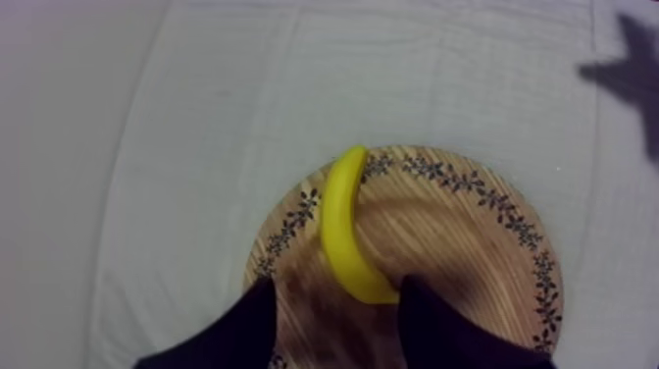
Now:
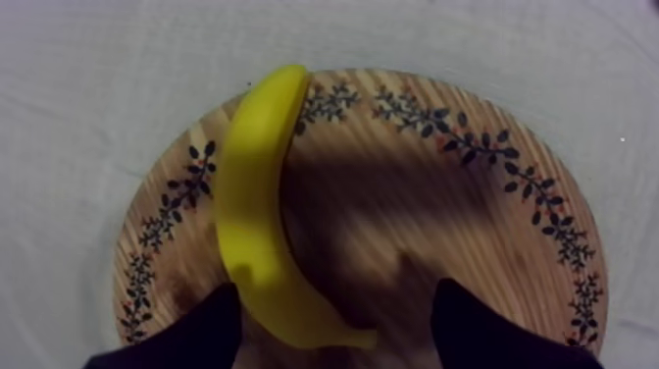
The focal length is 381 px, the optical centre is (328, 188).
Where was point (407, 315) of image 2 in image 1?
[430, 286]
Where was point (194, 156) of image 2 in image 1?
[304, 197]
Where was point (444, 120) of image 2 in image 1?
[440, 169]
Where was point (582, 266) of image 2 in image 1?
[535, 246]
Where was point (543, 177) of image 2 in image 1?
[501, 194]
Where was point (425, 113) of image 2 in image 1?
[429, 166]
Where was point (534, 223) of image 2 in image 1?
[499, 222]
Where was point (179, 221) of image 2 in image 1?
[294, 235]
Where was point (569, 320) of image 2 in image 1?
[534, 283]
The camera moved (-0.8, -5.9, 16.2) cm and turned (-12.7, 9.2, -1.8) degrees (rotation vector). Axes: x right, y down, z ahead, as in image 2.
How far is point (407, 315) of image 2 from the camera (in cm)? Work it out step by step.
Same point in image 1: (430, 286)
Lens distortion: too large to triangulate
Depth by eye ≈ 21.0 cm
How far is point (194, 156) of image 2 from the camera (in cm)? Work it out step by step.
Same point in image 1: (304, 197)
Lens distortion: too large to triangulate
Depth by eye ≈ 21.0 cm
